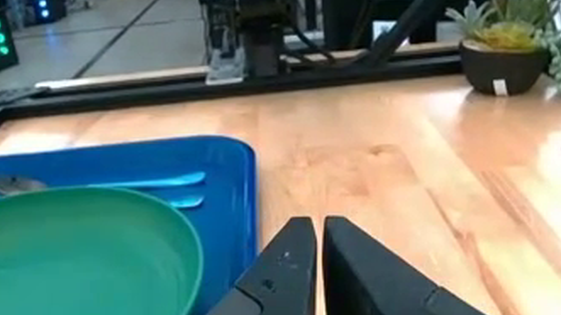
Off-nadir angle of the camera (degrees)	65 deg
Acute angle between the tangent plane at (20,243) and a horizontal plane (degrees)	29 deg
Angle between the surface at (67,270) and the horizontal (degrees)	7 deg
